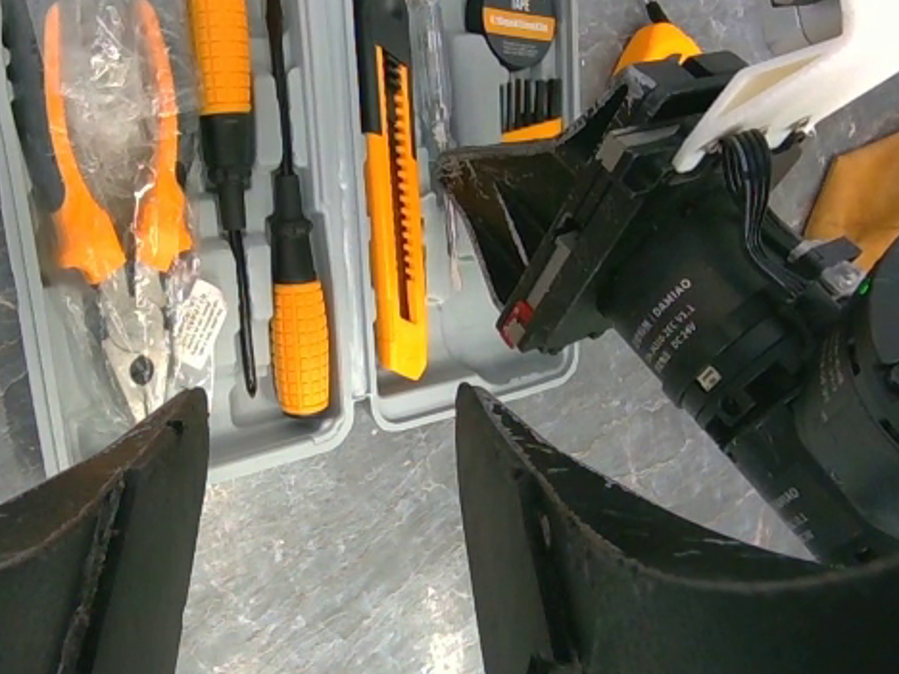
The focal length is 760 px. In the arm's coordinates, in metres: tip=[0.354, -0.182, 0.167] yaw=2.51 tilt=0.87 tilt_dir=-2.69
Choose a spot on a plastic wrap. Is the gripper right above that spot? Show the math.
Plastic wrap: at (127, 96)
Going straight down, the gripper lands at: (150, 324)
Offset right in the image ≈ -0.006 m
Offset up in the image ≈ 0.077 m
Image right, in the arm's axes = (cos(yaw), sin(yaw)) = (cos(2.51), sin(2.51)) = (-0.807, 0.590)
Image up, in the arm's axes = (-sin(yaw), cos(yaw)) = (-0.590, -0.807)
Move = offset right · image right + offset up · image up = -0.006 · (-0.807, 0.590) + 0.077 · (-0.590, -0.807) = (-0.041, -0.066) m
New position = tip + move = (0.354, -0.182) + (-0.041, -0.066) = (0.313, -0.248) m
Length of the move = √((-0.041)² + (-0.066)²) = 0.078 m
Lined up (within 0.02 m)? 0.078 ≥ 0.02, so no
